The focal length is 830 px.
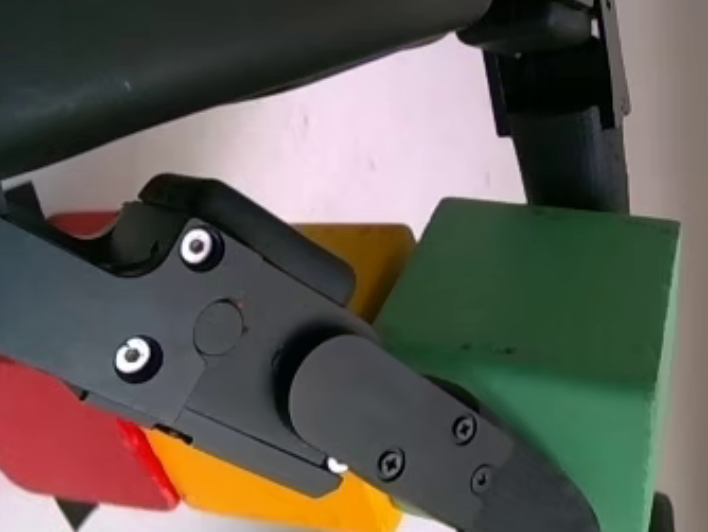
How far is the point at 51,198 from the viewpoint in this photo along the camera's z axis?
21.0 cm

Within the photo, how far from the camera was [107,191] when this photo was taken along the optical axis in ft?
0.747

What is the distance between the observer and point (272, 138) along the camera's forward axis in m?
0.293

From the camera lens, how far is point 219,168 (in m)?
0.270

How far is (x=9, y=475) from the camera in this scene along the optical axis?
211mm

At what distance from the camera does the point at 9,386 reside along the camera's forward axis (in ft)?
0.590

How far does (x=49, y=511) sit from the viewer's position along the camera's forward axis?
22.5 centimetres
